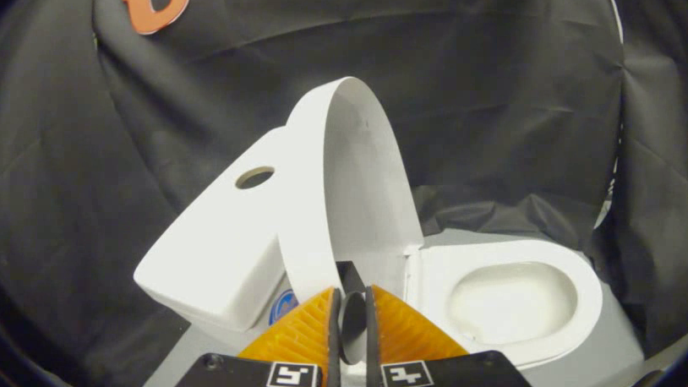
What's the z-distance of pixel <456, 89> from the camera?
79.6 centimetres
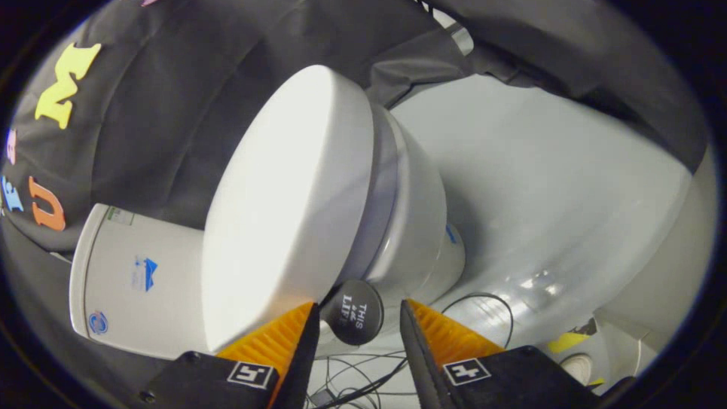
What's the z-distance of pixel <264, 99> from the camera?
79.5 centimetres
